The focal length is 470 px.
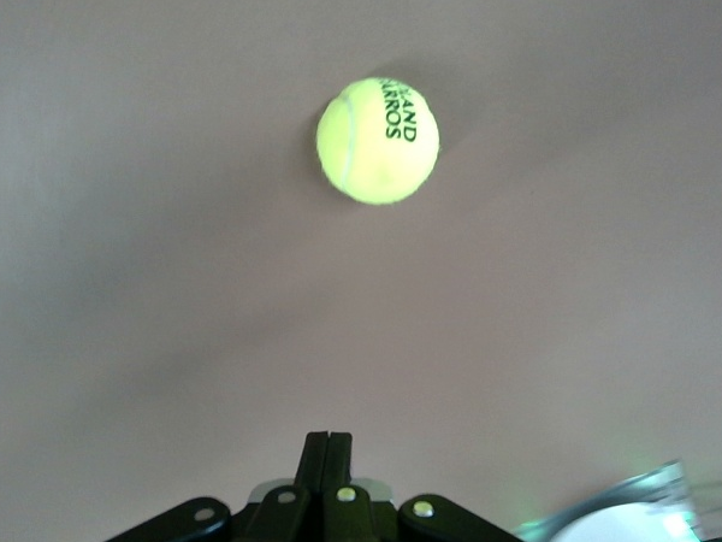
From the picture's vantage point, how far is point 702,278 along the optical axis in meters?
0.393

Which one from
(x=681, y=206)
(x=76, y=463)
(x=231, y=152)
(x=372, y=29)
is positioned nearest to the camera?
(x=372, y=29)

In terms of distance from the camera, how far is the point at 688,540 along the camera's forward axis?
53.0cm

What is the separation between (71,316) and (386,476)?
31.3 cm

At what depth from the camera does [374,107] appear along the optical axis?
25.2 centimetres

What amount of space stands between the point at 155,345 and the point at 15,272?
4.00 inches

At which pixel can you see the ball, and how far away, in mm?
(378,140), 252 mm

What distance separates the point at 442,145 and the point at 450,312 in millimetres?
133

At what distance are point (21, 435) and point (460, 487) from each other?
1.326 ft

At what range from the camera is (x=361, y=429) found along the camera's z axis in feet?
1.372

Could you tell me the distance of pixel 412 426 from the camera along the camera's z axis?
1.398 ft

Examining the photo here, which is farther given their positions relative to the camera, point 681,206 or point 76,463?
point 76,463

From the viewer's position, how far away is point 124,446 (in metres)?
0.388

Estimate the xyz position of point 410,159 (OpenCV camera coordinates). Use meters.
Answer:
(0.028, -0.061, 0.259)

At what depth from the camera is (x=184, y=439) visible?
393 millimetres

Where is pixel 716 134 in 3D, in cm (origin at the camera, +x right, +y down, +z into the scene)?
(25.3, -9.7, 33.2)

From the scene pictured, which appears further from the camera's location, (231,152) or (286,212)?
(286,212)

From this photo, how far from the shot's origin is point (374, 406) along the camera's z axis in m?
0.407
